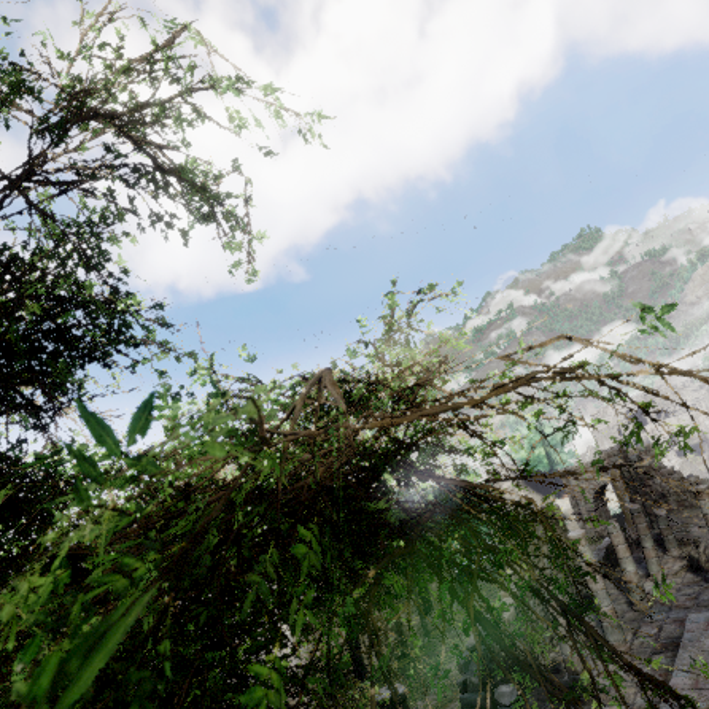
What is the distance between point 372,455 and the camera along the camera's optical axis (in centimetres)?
196

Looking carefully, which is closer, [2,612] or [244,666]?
[2,612]

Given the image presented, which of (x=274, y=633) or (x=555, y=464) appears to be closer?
(x=274, y=633)

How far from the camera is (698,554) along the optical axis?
20.6m

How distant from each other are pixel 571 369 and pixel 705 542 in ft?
88.1

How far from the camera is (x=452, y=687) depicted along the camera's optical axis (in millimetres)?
20815

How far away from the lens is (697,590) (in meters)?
17.5

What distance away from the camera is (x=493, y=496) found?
1.82 metres

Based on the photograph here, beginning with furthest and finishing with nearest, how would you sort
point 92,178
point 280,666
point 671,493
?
1. point 671,493
2. point 92,178
3. point 280,666

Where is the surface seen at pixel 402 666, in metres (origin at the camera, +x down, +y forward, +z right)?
(16.83, 25.69, 2.65)

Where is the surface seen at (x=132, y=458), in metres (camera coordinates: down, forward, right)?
(0.16, 0.77, -0.32)

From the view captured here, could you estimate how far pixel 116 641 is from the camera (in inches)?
19.8

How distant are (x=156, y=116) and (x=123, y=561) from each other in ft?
9.20

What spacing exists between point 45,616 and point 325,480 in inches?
39.9

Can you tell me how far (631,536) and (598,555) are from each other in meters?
5.81

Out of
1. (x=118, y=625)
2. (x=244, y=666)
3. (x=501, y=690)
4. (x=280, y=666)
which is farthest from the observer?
(x=501, y=690)

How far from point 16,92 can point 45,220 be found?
2.39 ft

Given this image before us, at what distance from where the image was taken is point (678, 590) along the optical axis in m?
18.2

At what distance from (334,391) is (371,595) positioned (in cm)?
79

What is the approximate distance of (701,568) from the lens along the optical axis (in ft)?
64.4

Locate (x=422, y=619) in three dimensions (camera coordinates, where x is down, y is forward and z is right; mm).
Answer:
(16267, 29422, 4194)

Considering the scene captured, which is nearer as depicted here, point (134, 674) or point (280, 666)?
point (134, 674)

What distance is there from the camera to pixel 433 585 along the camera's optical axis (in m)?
31.4
